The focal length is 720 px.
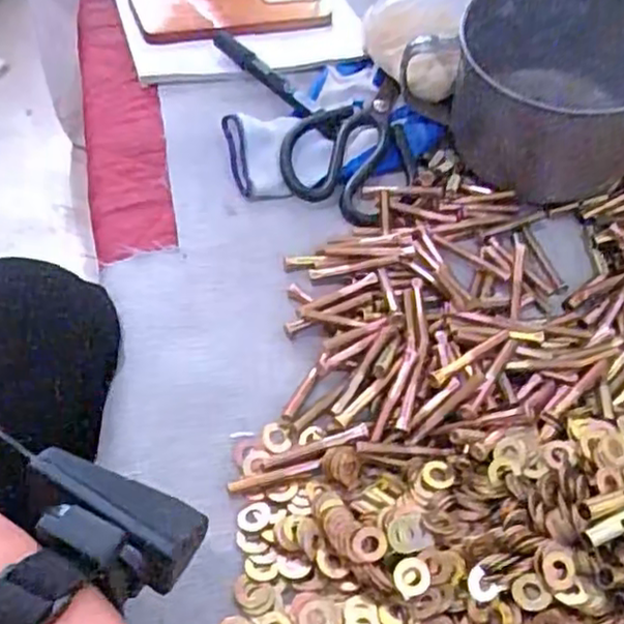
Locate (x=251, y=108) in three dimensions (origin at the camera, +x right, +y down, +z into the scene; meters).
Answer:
(-0.044, -0.149, 0.526)

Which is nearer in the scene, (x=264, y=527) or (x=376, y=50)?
(x=264, y=527)

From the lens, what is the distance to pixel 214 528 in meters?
0.349

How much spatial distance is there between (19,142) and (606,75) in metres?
0.912

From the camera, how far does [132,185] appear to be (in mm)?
481

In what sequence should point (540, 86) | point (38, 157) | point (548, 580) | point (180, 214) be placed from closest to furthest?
point (548, 580), point (180, 214), point (540, 86), point (38, 157)

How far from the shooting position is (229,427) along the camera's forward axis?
0.377 meters

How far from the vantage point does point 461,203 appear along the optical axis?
0.483 m

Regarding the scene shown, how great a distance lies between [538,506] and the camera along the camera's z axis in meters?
0.334

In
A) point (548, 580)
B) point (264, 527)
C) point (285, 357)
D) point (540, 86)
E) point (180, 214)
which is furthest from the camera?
point (540, 86)

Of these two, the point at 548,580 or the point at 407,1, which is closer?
the point at 548,580

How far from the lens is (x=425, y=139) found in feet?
1.701

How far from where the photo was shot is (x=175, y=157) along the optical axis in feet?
1.650

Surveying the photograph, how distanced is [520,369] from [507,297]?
6.4 cm

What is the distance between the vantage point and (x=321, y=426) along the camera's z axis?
0.382 metres

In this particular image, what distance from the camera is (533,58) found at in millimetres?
513

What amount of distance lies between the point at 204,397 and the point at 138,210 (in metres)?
0.149

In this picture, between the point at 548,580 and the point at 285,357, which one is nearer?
the point at 548,580

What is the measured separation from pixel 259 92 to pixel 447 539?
36.1 cm

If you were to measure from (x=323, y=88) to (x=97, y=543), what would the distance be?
39.2 centimetres

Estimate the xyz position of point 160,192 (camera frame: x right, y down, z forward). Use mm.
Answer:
(-101, -80, 482)

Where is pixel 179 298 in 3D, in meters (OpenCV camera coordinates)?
(-0.079, -0.008, 0.430)

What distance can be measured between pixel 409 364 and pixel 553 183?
0.181 metres
